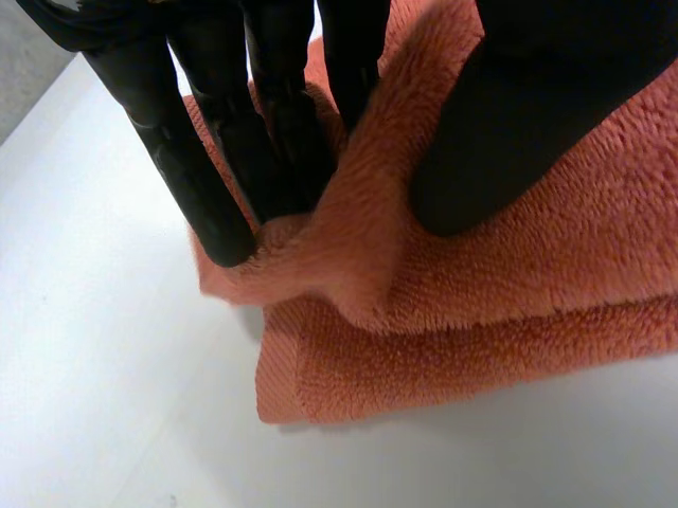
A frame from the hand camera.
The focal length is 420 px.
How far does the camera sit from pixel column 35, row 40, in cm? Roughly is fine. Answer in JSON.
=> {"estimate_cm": 52}
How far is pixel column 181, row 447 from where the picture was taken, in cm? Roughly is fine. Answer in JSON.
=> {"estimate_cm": 16}
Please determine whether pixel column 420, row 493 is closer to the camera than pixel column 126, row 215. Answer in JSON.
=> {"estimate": true}
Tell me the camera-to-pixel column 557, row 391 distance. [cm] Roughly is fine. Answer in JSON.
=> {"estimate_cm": 11}
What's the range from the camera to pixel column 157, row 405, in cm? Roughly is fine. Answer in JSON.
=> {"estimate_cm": 17}
